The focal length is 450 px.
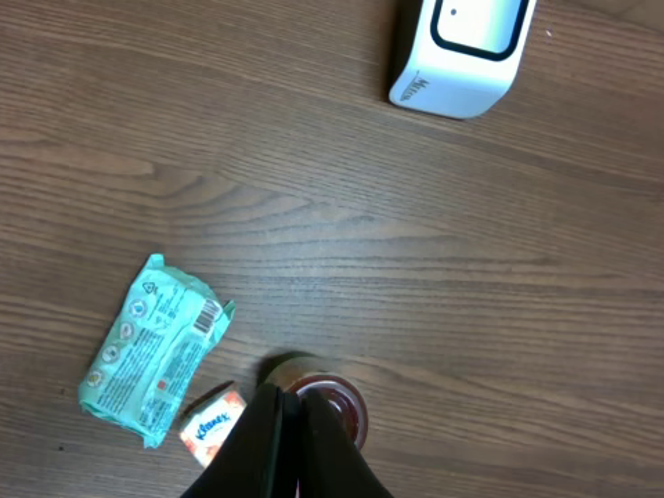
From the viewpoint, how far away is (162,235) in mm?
344

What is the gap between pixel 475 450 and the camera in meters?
0.404

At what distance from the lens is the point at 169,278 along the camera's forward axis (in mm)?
326

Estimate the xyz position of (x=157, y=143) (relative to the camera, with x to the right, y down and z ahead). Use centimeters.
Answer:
(-14.0, -8.4, 34.7)

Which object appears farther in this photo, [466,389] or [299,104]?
[466,389]

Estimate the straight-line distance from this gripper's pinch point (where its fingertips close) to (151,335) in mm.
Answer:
256

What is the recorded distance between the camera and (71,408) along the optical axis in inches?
12.54

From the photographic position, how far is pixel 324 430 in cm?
7.2

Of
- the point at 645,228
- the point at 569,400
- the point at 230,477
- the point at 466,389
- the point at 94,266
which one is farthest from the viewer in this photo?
the point at 645,228

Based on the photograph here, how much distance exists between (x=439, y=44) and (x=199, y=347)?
0.944ft

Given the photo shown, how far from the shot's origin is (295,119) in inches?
14.89

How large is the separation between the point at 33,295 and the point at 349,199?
10.19 inches

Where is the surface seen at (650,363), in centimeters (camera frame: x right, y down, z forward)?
(30.7, 11.1, 46.0)

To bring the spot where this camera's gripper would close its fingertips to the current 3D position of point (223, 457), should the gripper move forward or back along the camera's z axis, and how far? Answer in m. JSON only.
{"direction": "back", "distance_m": 0.032}

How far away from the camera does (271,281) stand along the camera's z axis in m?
0.365

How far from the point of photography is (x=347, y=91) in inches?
15.45

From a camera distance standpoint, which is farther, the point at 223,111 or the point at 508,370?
the point at 508,370

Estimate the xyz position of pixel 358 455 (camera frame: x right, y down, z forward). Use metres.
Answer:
(0.004, 0.030, 0.066)

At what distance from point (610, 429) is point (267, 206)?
0.382m

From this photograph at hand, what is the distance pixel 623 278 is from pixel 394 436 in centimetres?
27.2

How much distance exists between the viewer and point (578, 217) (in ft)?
1.470

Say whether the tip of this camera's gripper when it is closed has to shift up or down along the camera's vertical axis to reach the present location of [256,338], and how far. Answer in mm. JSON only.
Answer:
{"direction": "down", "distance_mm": 38}

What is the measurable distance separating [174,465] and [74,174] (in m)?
0.238

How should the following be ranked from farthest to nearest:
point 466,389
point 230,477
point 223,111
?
point 466,389 → point 223,111 → point 230,477

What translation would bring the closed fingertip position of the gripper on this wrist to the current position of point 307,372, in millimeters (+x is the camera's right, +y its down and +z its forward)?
(-7, 48, 201)

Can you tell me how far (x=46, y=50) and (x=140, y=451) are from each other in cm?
31.9

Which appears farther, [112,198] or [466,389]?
[466,389]
